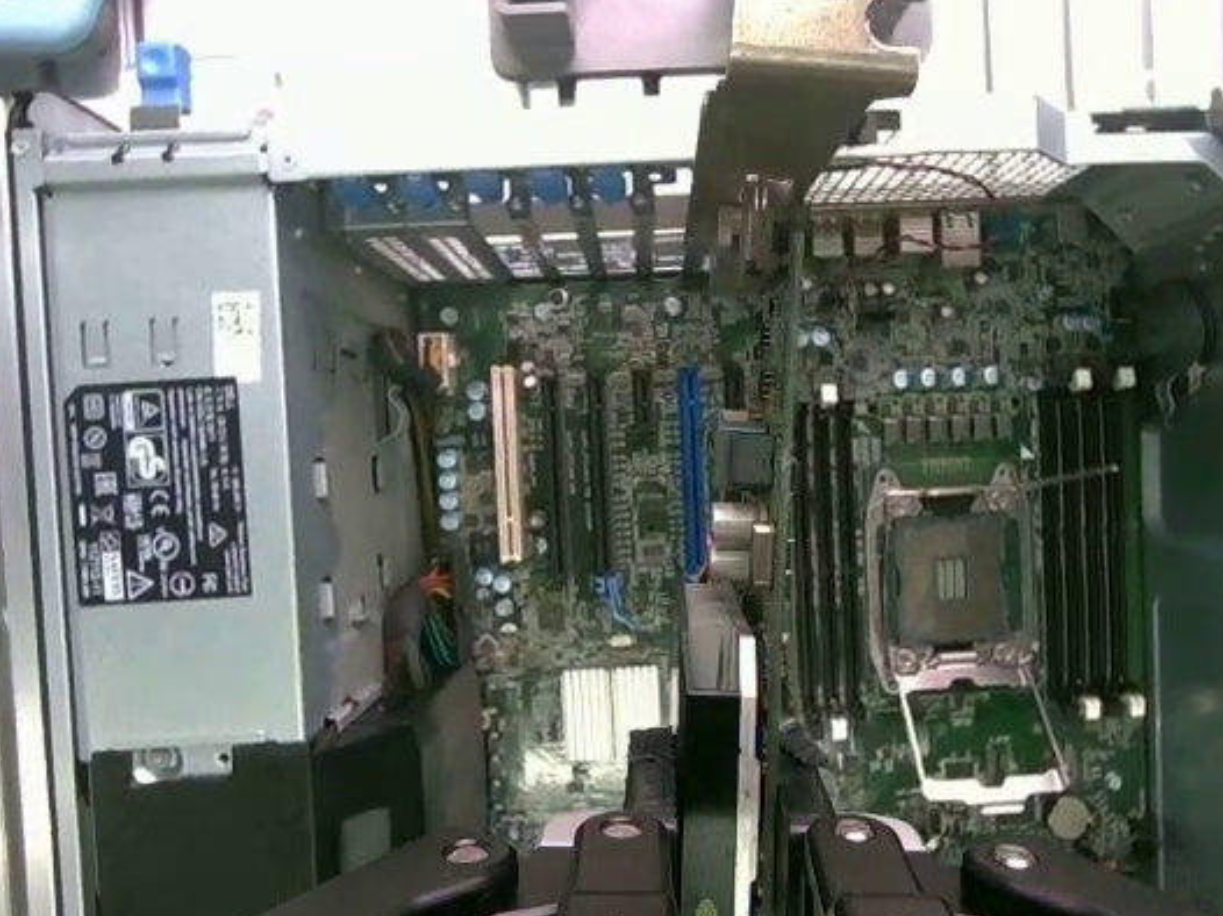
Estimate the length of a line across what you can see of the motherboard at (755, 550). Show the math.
True size ≈ 31.3 cm
Edges: (446, 563), (1136, 535)
Apparent size = √((1136 − 446)² + (563 − 535)²) = 691 px
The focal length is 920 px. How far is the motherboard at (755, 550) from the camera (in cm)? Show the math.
Depth = focal length × true size ÷ apparent size = 920 × 31.3 ÷ 691 = 41.7 cm
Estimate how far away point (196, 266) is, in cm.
26.2
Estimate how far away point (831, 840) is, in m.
0.106
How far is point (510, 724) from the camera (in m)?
0.412
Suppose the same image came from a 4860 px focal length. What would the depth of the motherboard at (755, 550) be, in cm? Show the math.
Depth = focal length × true size ÷ apparent size = 4860 × 31.3 ÷ 691 = 220.1 cm
